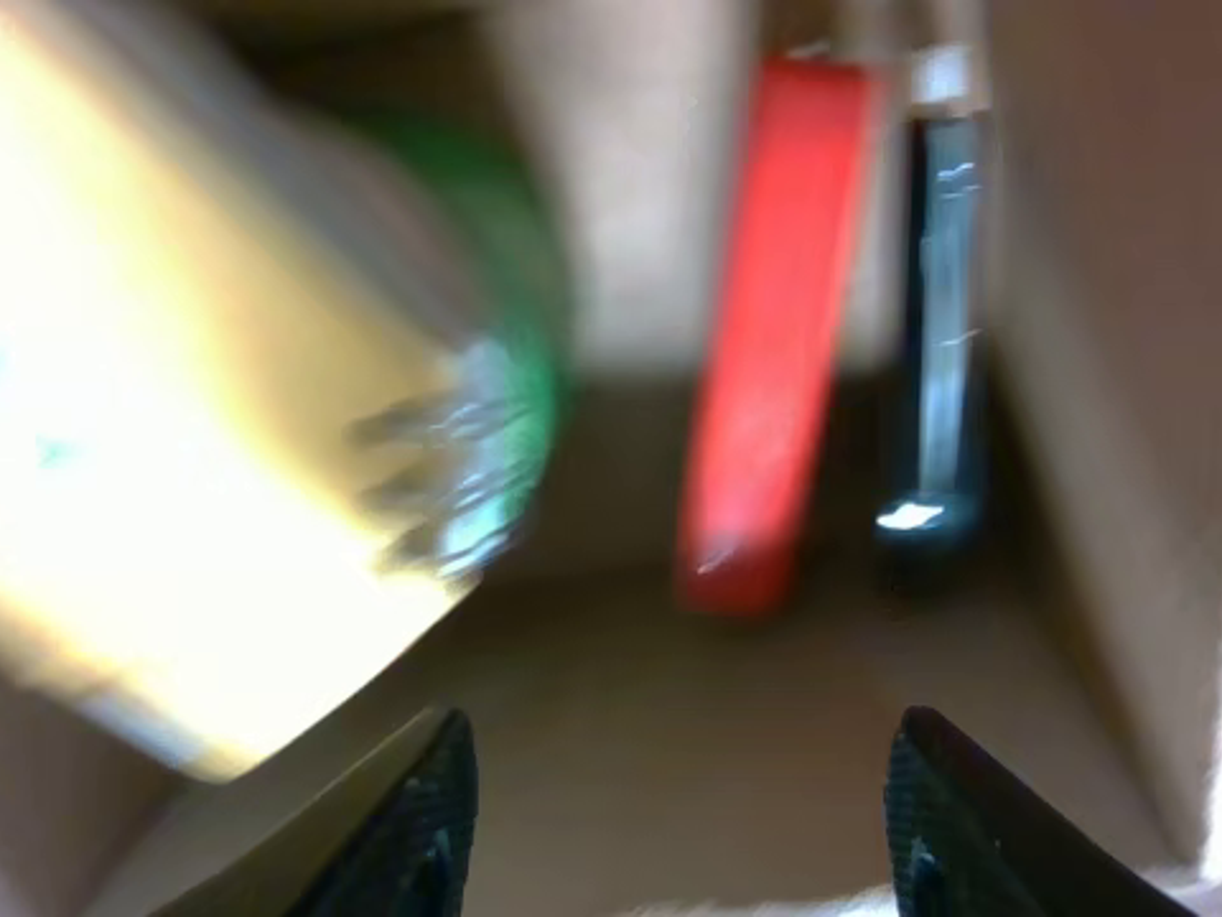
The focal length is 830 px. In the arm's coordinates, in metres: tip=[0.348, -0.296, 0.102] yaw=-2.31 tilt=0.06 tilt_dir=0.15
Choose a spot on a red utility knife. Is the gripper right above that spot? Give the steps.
Red utility knife: at (765, 385)
Going straight down, the gripper lands at: (685, 479)
Gap right in the image ≈ 0.014 m
Gap up in the image ≈ 0.021 m
Image right, in the arm's axes = (cos(yaw), sin(yaw)) = (cos(-2.31), sin(-2.31)) = (-0.674, -0.739)
Image up, in the arm's axes = (-sin(yaw), cos(yaw)) = (0.739, -0.674)
Move = gap right · image right + gap up · image up = 0.014 · (-0.674, -0.739) + 0.021 · (0.739, -0.674) = (0.006, -0.025) m
New position = tip + move = (0.348, -0.296) + (0.006, -0.025) = (0.354, -0.321) m
Distance to move = √(0.006² + (-0.025)²) = 0.026 m
Lined up (within 0.02 m)? 0.026 ≥ 0.02, so no
